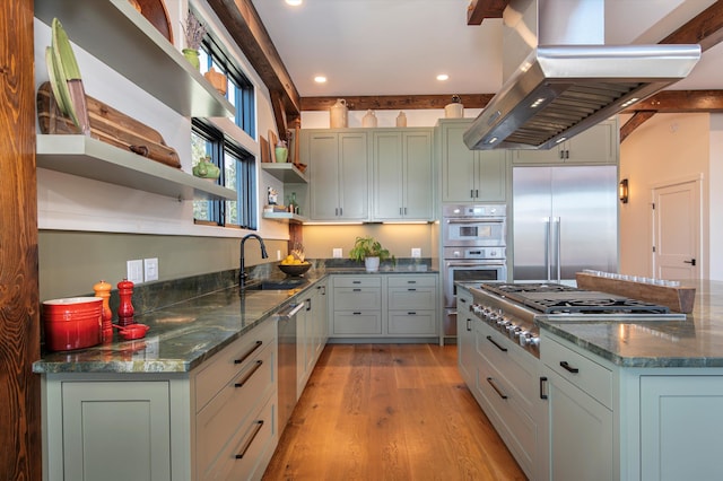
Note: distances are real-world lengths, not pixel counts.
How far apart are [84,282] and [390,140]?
3.76 metres

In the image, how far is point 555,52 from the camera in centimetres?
158

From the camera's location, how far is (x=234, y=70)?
318 centimetres

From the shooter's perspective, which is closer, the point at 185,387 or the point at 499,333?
the point at 185,387

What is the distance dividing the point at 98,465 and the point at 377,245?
150 inches

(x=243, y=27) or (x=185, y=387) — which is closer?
(x=185, y=387)

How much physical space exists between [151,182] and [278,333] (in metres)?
1.03

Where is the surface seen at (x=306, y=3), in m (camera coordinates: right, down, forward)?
(-0.43, -1.84, 2.90)

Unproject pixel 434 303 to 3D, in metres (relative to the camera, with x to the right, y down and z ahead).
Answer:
(0.85, 0.73, 4.35)

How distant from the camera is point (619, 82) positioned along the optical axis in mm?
1662

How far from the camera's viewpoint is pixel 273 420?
2.02 meters

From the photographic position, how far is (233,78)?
326cm

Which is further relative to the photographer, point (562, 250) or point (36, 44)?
point (562, 250)

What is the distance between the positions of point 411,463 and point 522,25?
258 centimetres

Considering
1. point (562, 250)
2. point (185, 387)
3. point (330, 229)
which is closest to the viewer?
point (185, 387)

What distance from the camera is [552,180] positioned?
4.18 metres

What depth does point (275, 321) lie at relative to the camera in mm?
2031

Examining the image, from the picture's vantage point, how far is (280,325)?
2.15 metres

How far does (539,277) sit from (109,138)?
4123mm

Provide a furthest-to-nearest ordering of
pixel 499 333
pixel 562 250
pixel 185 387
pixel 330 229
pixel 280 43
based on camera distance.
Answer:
pixel 330 229
pixel 562 250
pixel 280 43
pixel 499 333
pixel 185 387

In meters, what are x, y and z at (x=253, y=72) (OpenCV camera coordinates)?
(-1.01, -1.56, 3.48)

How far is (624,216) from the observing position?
6.95 meters

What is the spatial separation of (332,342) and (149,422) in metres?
3.48
